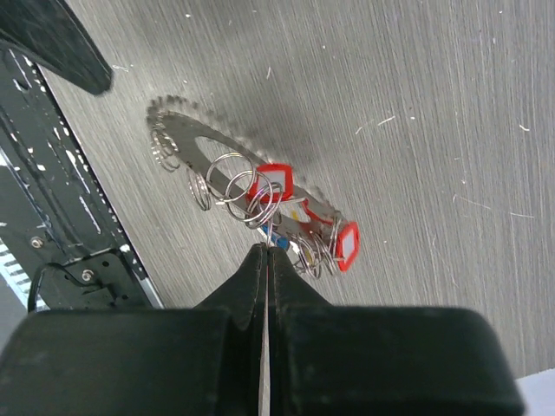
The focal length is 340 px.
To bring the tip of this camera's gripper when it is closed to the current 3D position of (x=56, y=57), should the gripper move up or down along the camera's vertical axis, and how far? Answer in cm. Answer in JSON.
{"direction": "up", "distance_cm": 6.5}

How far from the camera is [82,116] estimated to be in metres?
0.29

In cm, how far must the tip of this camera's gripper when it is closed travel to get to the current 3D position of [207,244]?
19.9

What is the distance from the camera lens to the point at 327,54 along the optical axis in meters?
0.29

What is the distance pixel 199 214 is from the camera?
326 millimetres

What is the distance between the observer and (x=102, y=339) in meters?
0.03

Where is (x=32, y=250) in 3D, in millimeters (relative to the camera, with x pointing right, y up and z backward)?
(-229, -36, -321)

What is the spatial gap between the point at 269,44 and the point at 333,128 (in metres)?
0.09

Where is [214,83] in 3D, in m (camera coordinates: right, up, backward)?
(-0.049, 0.108, -0.287)

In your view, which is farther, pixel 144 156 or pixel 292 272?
pixel 144 156

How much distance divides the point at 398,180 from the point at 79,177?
0.975ft

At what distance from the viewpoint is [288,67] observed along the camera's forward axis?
0.942ft

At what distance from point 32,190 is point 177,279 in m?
0.15

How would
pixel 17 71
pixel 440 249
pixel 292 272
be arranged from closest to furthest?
1. pixel 292 272
2. pixel 17 71
3. pixel 440 249

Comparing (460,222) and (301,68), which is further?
(460,222)

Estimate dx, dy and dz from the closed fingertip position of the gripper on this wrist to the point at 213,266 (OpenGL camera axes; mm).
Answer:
(-58, -38, -197)

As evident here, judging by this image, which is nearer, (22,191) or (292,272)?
(292,272)

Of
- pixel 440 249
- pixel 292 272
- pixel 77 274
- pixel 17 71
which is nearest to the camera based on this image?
pixel 292 272

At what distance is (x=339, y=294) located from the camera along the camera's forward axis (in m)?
0.37

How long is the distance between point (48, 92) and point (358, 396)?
0.34 meters

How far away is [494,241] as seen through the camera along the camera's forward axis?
1.194 ft

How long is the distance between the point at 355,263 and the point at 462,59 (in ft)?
0.70

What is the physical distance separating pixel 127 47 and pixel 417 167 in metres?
0.28

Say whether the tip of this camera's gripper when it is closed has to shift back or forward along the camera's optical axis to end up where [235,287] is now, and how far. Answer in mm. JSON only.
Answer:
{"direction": "back", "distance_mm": 55}

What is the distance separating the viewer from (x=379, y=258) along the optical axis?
359 millimetres

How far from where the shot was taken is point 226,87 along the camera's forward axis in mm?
289

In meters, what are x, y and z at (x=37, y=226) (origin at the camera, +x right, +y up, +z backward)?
(-0.219, -0.014, -0.314)
